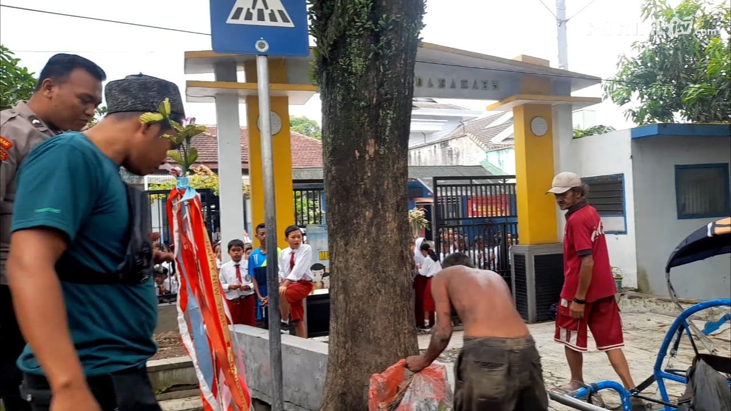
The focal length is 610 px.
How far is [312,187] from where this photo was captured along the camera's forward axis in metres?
10.6

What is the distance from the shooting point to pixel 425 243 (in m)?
9.65

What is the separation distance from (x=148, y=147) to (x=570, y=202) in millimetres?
4169

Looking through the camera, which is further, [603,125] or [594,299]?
[603,125]

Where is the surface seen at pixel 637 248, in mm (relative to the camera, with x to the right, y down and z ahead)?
(4317, 676, 9680)

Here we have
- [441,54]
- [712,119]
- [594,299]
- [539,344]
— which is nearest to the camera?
[594,299]

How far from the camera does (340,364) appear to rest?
12.2ft

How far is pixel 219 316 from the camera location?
3.26 meters

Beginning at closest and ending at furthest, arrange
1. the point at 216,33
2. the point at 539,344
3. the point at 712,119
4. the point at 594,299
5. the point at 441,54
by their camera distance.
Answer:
the point at 216,33 < the point at 594,299 < the point at 539,344 < the point at 441,54 < the point at 712,119

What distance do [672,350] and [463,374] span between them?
1597 millimetres

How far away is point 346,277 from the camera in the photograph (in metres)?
3.66

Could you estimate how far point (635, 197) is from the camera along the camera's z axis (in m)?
9.66

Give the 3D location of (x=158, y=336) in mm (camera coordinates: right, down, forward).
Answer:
(-2638, 1670, 7758)

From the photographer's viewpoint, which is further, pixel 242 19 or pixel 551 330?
pixel 551 330

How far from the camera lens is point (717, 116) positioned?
11203 millimetres

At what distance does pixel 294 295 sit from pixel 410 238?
4015mm

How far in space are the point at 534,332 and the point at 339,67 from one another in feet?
21.0

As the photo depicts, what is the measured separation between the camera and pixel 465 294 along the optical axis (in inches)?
130

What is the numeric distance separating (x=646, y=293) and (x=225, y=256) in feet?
21.6

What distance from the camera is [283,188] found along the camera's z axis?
8.63m

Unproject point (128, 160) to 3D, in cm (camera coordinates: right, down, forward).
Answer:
(-68, -13, 175)

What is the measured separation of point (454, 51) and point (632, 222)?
3934 millimetres

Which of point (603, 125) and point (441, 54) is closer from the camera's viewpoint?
point (441, 54)
